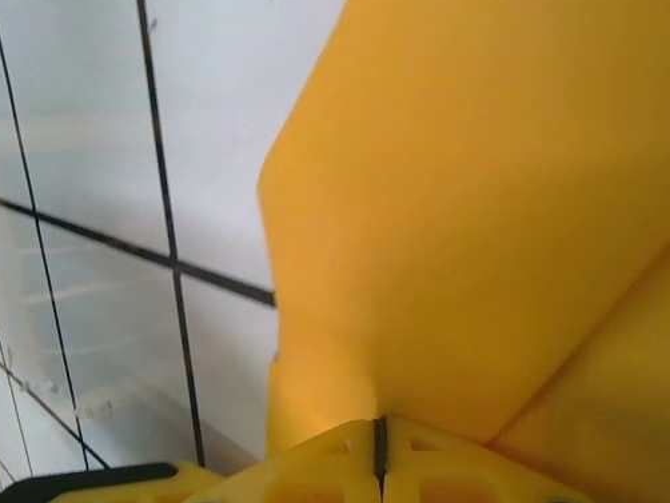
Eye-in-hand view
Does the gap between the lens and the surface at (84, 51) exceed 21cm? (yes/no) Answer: no
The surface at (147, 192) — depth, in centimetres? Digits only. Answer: 13.8
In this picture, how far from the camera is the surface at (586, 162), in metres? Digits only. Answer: 0.060
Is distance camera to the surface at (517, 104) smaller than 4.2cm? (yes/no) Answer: no
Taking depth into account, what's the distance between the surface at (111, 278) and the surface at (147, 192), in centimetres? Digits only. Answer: 4.3
